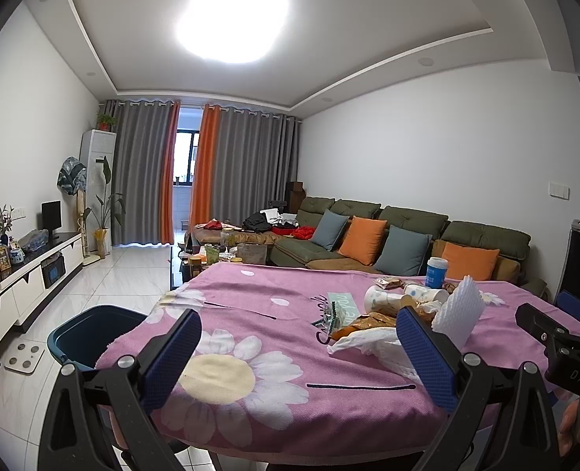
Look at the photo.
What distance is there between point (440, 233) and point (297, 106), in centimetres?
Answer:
approx 274.8 centimetres
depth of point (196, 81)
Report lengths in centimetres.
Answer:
I'd say 246.8 centimetres.
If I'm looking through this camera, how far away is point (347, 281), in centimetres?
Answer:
It's roughly 50.5 centimetres from the lens.
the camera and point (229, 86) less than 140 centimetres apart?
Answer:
No.
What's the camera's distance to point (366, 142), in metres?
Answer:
Its depth is about 2.508 metres.
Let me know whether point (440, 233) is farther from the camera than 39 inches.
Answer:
Yes.
